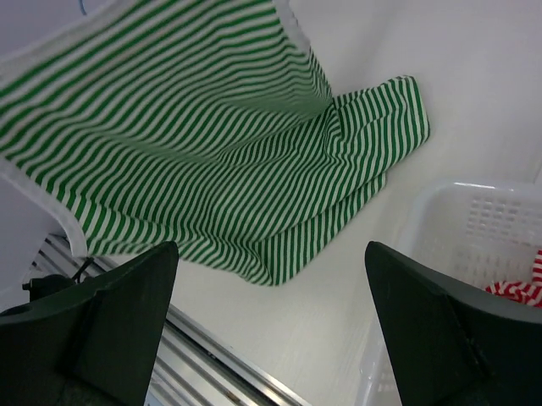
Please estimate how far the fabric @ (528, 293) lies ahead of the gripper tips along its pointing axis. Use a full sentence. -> The remaining forward travel before the fingers are even with the fabric @ (528, 293) is 5.6 centimetres.
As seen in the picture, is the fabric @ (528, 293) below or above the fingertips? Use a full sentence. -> The fabric @ (528, 293) appears below the fingertips in the picture.
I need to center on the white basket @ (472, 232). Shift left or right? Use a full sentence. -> The side of the gripper that the white basket is on is the right.
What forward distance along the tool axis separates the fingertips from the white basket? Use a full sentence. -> The fingertips would come level with the white basket after a forward move of 13.1 centimetres.
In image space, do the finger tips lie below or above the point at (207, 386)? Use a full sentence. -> In the picture, the finger tips are above the point at (207, 386).
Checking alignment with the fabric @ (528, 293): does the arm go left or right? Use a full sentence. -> With the gripper as reference, the fabric @ (528, 293) sits to the right.
